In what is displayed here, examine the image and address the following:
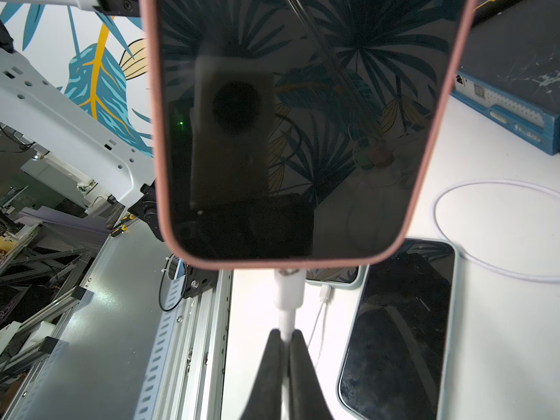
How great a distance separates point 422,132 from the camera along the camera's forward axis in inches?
2.40

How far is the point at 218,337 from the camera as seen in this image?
1.028ft

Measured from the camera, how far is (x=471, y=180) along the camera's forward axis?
0.239 metres

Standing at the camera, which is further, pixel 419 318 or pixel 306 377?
pixel 419 318

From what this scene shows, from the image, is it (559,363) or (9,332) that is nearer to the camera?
(559,363)

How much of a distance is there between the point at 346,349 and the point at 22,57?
1.461ft

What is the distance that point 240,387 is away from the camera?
255mm

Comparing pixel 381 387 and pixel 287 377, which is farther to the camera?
pixel 381 387

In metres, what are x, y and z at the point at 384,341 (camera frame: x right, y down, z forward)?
(0.087, 0.101, 0.195)

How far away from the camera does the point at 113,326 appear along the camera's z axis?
476 millimetres

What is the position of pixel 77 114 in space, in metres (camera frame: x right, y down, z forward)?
(-0.248, -0.109, 0.292)

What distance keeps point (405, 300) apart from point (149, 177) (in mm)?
342

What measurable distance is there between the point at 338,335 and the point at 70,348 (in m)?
0.605

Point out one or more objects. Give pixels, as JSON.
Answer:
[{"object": "charging cable", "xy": [287, 317]}]

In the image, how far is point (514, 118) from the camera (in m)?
0.231

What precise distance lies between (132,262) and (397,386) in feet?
2.066

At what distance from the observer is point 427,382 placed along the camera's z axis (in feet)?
0.541

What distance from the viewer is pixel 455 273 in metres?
0.193
